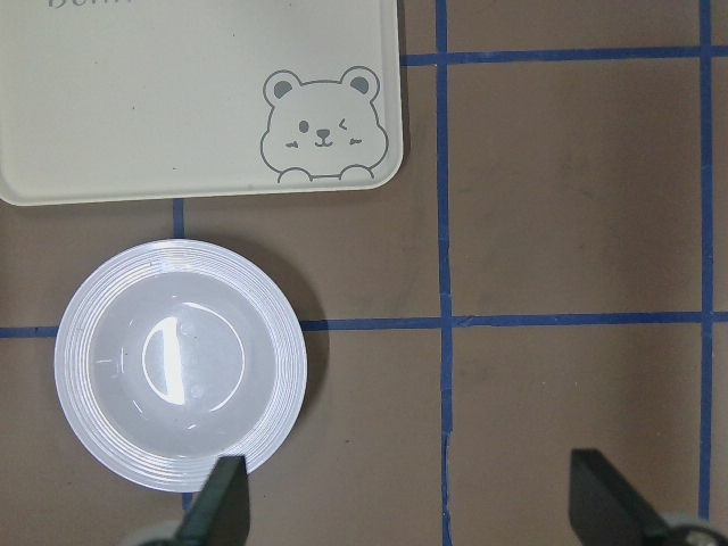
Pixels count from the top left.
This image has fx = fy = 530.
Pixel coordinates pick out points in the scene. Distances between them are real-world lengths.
distance between pixel x=452, y=480 and pixel x=370, y=518 - 8 centimeters
depth of pixel x=439, y=520 - 49 centimeters
straight-line distance pixel x=439, y=520 to pixel x=96, y=504 - 32 centimeters
pixel x=178, y=356 observed depth - 48 centimeters
pixel x=143, y=154 distance from pixel x=455, y=520 - 44 centimeters
pixel x=452, y=480 depth value - 48 centimeters
